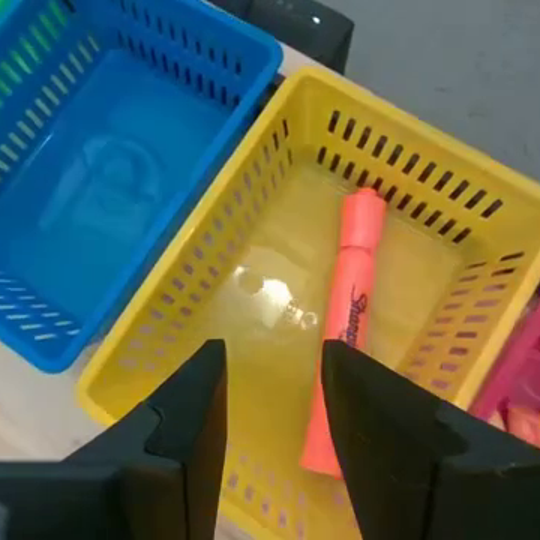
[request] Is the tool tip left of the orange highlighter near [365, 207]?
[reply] yes
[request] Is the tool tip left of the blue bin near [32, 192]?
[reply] no
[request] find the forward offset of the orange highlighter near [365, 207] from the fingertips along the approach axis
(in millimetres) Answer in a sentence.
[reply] Ignoring sideways offset, the orange highlighter near [365, 207] is ahead of the fingertips along the tool axis by 112 millimetres.
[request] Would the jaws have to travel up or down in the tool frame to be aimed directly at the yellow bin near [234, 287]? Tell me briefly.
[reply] The gripper should go down.
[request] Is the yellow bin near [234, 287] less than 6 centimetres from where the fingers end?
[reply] no
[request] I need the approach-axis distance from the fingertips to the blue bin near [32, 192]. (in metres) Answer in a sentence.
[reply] To be level with the blue bin near [32, 192], the gripper must still advance 0.147 metres.
